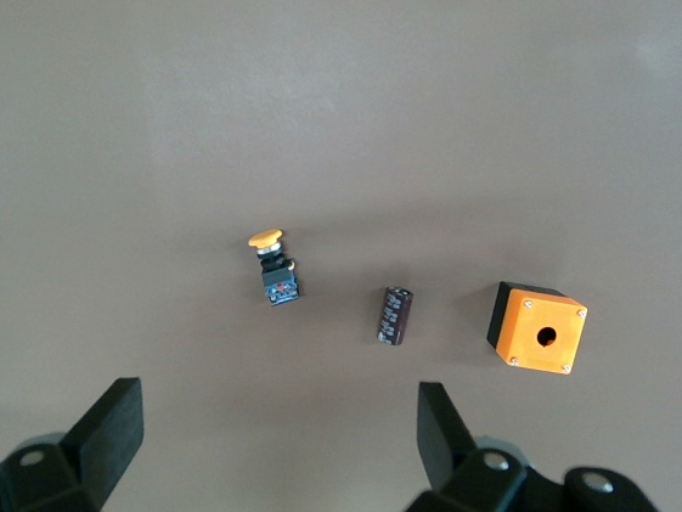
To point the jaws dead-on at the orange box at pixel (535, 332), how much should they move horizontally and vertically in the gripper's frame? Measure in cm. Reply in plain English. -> The gripper should go 24.8 centimeters right and 9.6 centimeters down.
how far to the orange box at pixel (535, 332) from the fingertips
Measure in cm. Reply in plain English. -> Close to 41.7 centimeters.
